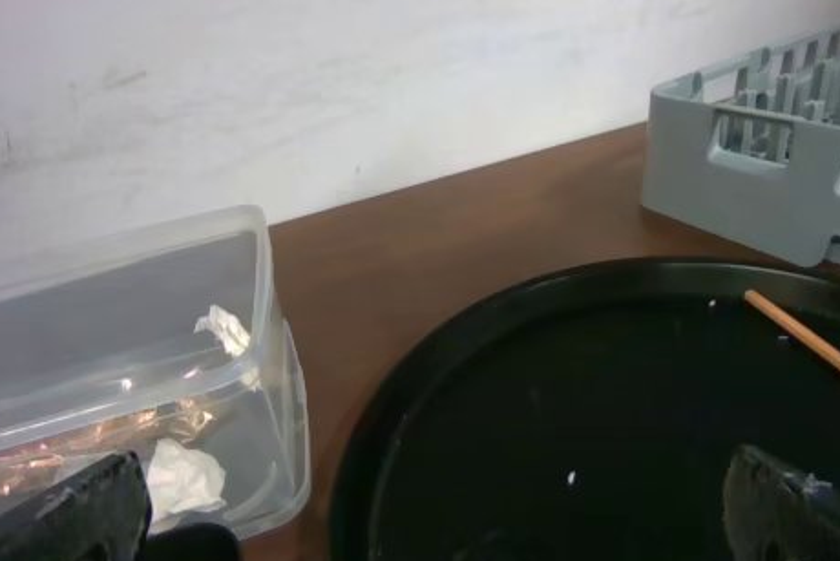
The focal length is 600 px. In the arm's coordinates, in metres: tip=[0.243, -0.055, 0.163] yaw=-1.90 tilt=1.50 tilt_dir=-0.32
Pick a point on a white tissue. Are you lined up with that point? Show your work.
White tissue: pixel (185, 472)
Spot straight below the gripper: below the image
Error right in the image ~ -0.145 m
Error up in the image ~ 0.134 m
Image right, in the arm's axes = (cos(yaw), sin(yaw)) = (cos(-1.90), sin(-1.90)) = (-0.323, -0.946)
Image up, in the arm's axes = (-sin(yaw), cos(yaw)) = (0.946, -0.323)
Move = error right * image right + error up * image up = -0.145 * (-0.323, -0.946) + 0.134 * (0.946, -0.323) = (0.174, 0.094) m
New position = tip + move = (0.243, -0.055) + (0.174, 0.094) = (0.417, 0.039) m
Distance to move = sqrt(0.174**2 + 0.094**2) = 0.198 m
Lined up (within 0.02 m)? 0.198 >= 0.02, so no
